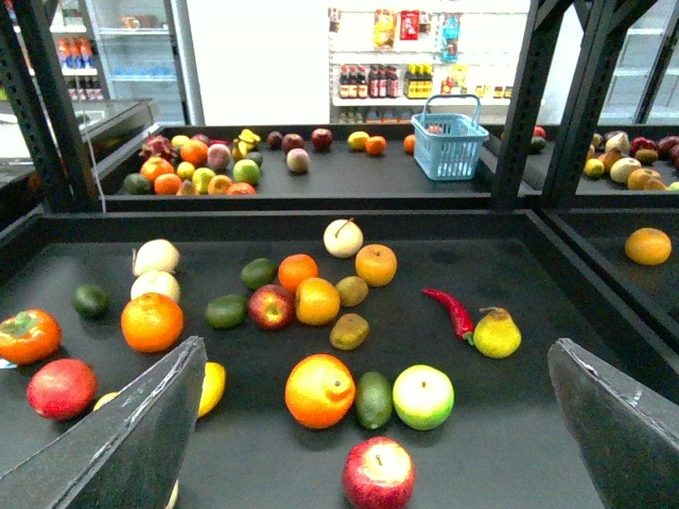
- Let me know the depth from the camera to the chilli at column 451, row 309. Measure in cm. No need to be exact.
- 78 centimeters
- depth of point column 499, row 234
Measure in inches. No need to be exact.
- 40 inches
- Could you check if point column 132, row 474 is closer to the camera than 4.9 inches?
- Yes
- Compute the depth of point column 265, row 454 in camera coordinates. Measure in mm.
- 549 millimeters
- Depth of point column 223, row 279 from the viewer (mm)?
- 886 millimeters
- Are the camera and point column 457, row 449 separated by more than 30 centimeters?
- Yes
